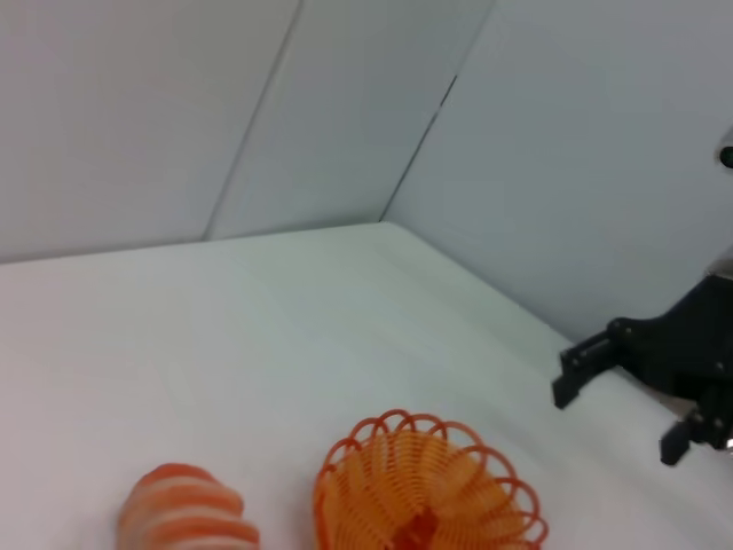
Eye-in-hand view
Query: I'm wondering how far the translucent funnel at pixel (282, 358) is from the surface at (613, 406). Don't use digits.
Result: Translucent funnel not found
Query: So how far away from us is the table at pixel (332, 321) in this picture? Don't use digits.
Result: Six hundred thirty-two millimetres
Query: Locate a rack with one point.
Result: Not in frame
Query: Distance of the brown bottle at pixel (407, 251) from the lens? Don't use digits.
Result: Not found
